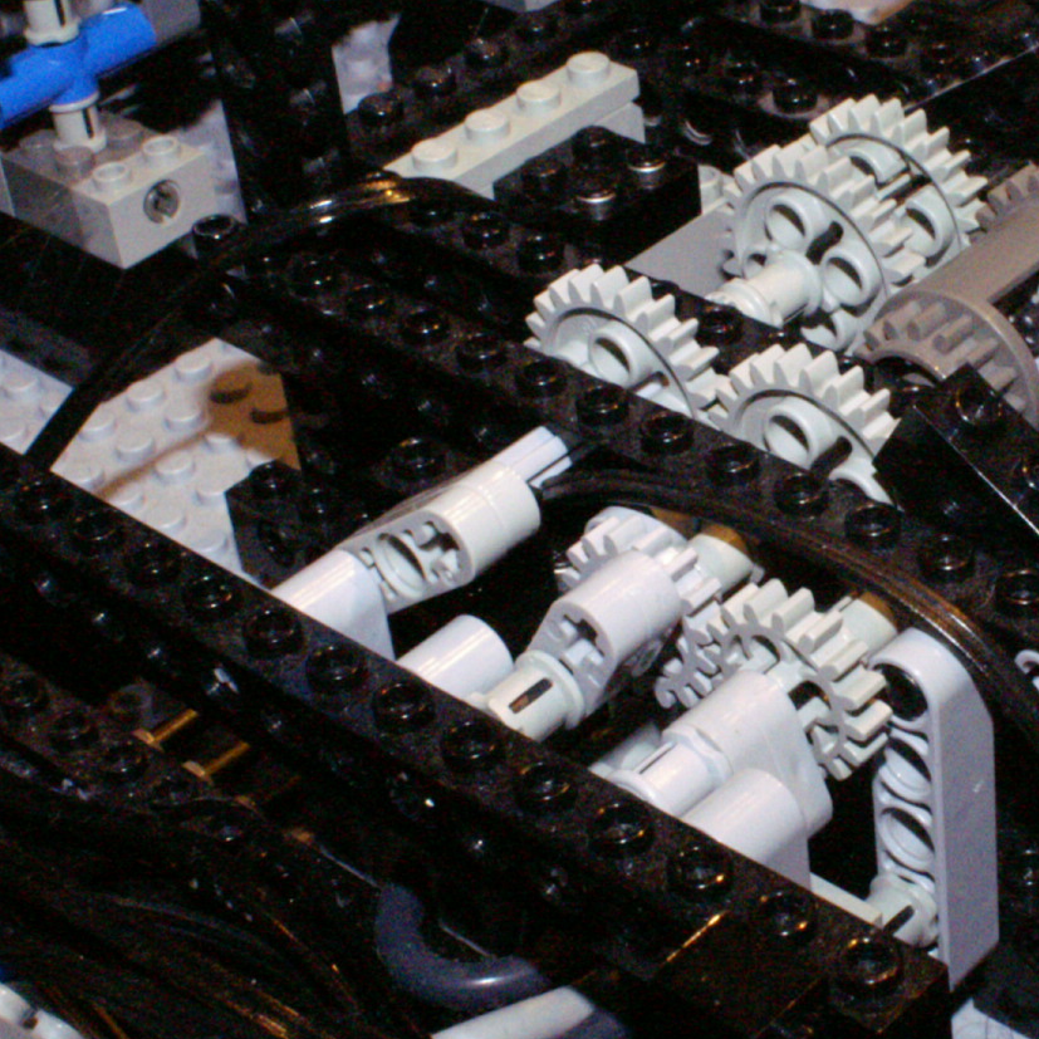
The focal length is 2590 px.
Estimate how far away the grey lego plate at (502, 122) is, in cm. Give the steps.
Edges: (385, 168), (636, 73)
Real size ≈ 3.0 cm
Size in pixels = sqrt((636 - 385)^2 + (168 - 73)^2) = 268 px
Distance from the camera = focal length * real size / size in pixels = 2590 * 3.0 / 268 = 29.0 cm
